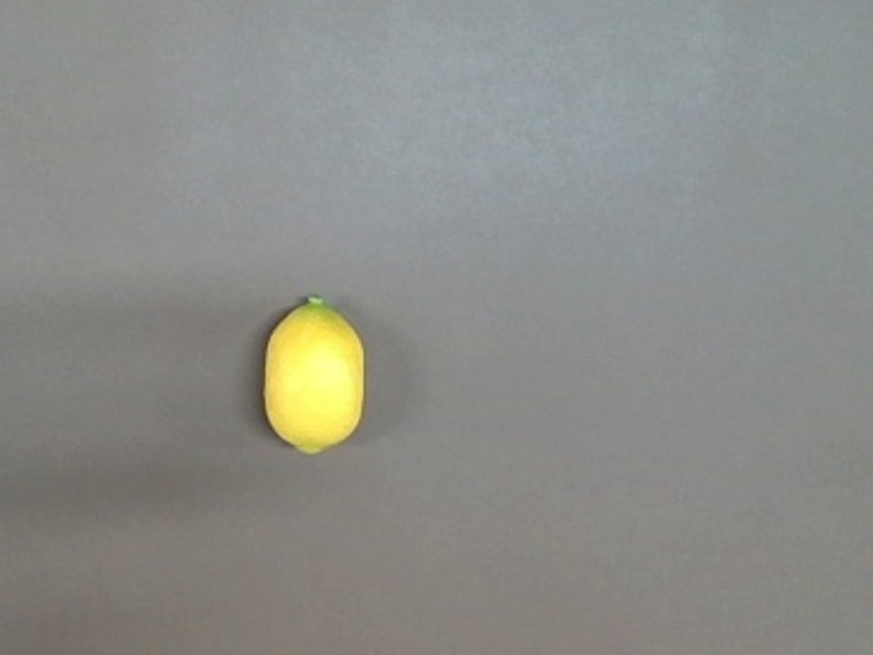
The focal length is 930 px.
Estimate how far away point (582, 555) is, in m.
0.622
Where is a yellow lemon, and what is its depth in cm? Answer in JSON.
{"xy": [312, 347], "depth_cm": 52.6}
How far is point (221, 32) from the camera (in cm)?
53.8
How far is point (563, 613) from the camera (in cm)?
63.2
